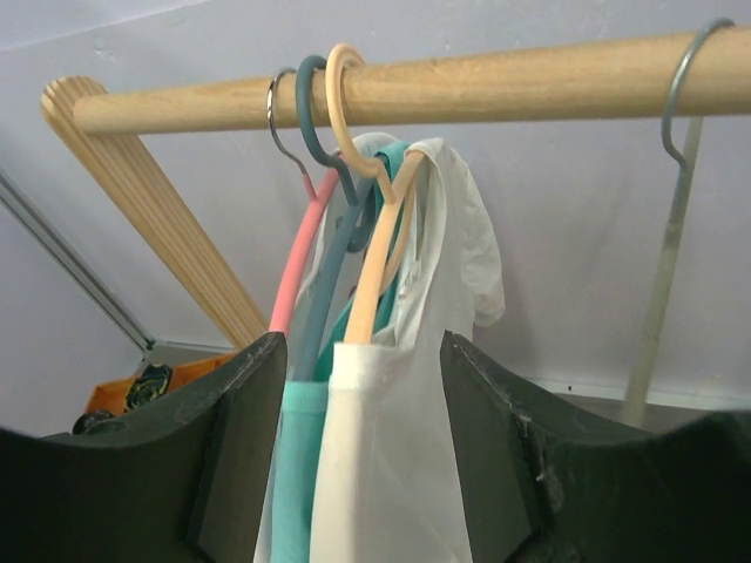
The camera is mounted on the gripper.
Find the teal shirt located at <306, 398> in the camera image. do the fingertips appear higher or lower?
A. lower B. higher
B
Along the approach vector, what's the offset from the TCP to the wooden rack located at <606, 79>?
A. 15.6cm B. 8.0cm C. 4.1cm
B
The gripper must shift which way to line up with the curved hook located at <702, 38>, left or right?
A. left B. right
B
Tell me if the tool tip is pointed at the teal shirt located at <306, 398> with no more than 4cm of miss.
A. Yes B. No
B
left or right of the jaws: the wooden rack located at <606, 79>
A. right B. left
A
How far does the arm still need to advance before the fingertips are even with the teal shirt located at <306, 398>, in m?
0.014m
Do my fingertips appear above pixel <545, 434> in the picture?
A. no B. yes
B
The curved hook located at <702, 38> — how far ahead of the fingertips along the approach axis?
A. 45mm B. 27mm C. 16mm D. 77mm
D
